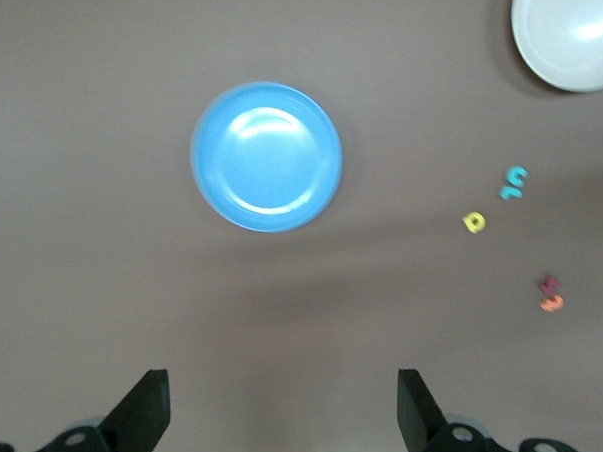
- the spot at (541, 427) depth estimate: 622 millimeters.
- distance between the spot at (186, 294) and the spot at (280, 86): 329 millimeters.
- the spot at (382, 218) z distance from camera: 560 millimeters.
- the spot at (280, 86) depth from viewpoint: 503 millimeters.
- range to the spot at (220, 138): 531 millimeters.
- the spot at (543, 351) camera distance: 596 millimeters.
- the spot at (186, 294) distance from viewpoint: 585 millimeters.
